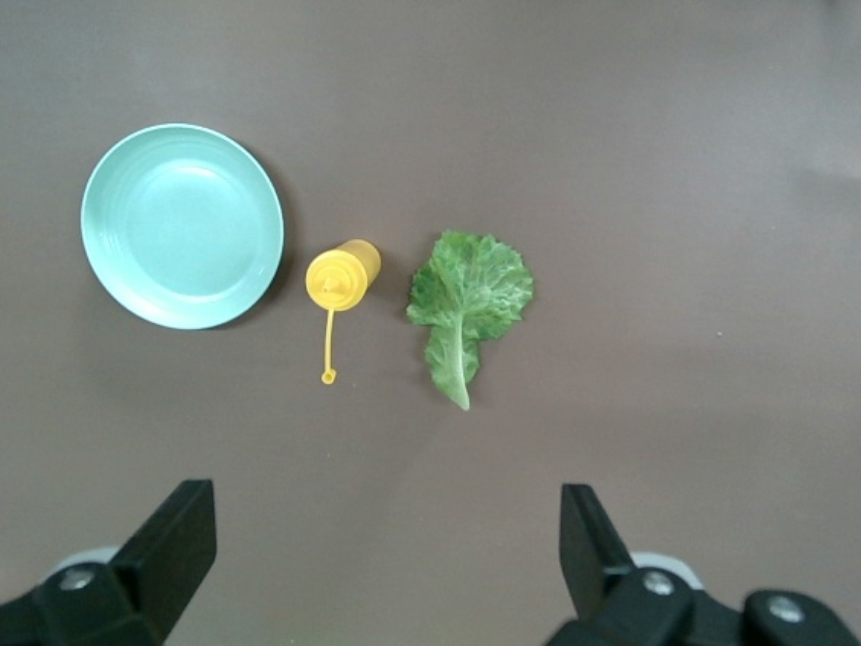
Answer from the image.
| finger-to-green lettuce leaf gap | 16.7 in |
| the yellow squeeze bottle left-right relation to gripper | left |
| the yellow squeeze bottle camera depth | 17.6 in |
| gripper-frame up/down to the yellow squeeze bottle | up 1.3 in |
